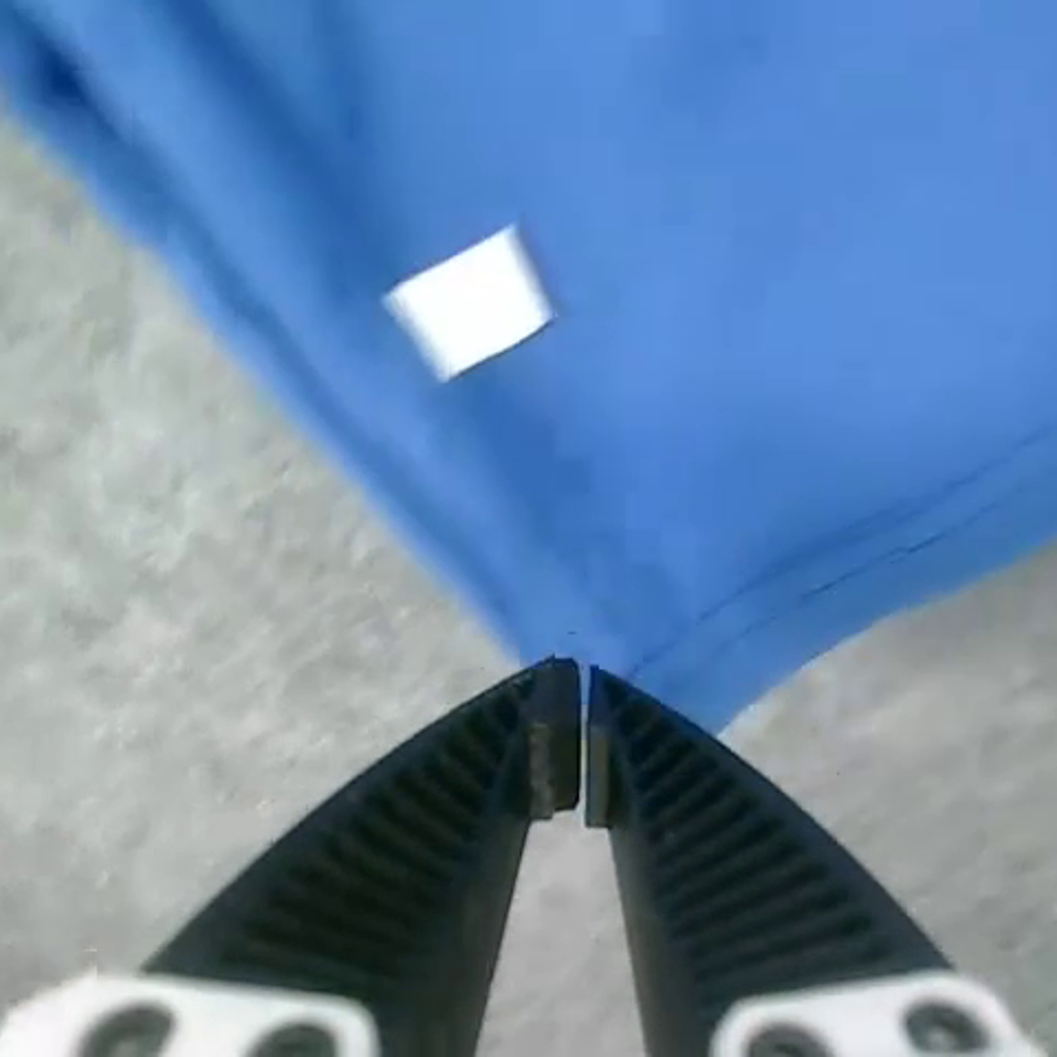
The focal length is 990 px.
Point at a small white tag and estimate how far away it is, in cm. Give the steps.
Position in the image: (472, 307)
Edge pixels: (414, 336), (534, 274)
Apparent size = sqrt((534 - 414)^2 + (336 - 274)^2) = 135 px
Physical size ≈ 2.1 cm
Depth = focal length * physical size / apparent size = 990 * 2.1 / 135 = 15.4 cm
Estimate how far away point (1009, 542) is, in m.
0.17
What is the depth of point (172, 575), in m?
0.17
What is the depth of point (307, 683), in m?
0.18
